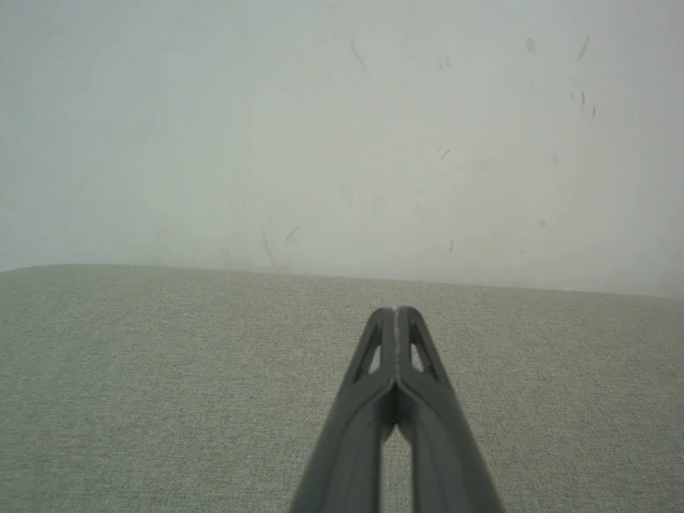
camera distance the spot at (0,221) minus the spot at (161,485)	41.8 cm
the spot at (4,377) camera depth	31.1 cm
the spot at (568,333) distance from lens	33.9 cm
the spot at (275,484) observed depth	22.2 cm
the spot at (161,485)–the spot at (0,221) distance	59.7 cm
